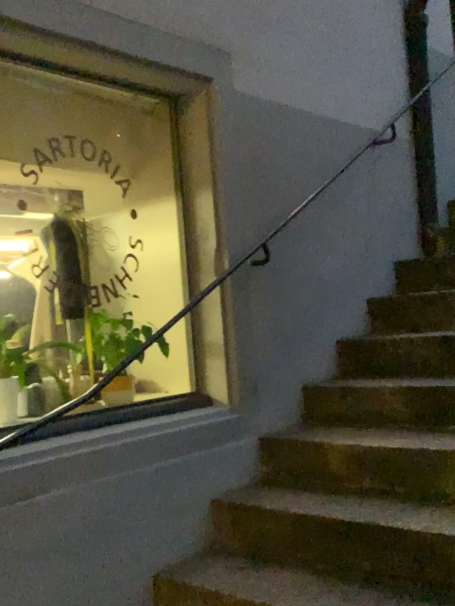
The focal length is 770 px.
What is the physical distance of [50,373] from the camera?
2.86 meters

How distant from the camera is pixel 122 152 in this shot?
3253 mm

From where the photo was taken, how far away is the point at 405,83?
175 inches

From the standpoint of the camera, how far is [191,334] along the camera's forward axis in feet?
10.1

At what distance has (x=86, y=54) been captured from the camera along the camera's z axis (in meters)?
2.59

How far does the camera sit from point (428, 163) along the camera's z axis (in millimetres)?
4387

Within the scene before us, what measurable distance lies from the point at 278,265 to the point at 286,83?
816mm

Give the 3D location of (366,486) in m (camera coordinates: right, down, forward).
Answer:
(0.48, 0.64, 2.69)

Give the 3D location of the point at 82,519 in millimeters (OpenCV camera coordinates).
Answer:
(-446, 666, 2347)

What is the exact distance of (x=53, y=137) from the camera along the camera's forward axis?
283 centimetres

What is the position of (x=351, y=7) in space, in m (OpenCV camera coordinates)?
(0.62, -1.48, 3.96)

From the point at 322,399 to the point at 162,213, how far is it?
3.38 ft

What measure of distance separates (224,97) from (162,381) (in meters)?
1.17

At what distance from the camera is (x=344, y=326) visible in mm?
3658

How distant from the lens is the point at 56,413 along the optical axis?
2443 mm

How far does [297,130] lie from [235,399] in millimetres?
1256

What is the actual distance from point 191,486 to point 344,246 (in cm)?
149

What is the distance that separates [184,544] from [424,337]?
4.50ft
